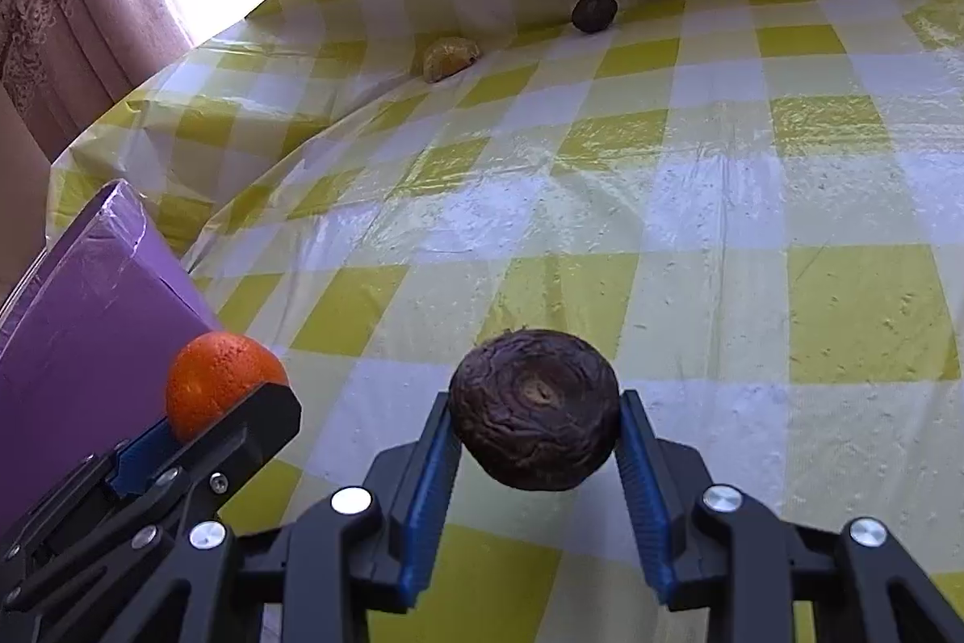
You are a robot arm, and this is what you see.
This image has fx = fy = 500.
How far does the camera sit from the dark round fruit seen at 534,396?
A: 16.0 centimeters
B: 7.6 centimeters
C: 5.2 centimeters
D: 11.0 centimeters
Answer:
D: 11.0 centimeters
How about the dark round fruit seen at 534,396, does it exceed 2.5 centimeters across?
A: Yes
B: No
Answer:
A: Yes
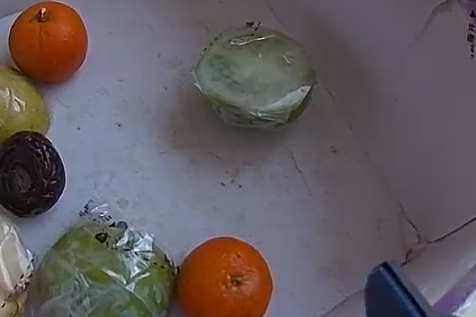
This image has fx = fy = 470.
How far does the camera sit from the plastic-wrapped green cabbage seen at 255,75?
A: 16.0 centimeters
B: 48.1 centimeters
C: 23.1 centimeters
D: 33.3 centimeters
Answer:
C: 23.1 centimeters
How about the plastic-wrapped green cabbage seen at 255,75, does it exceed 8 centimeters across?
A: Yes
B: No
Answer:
B: No
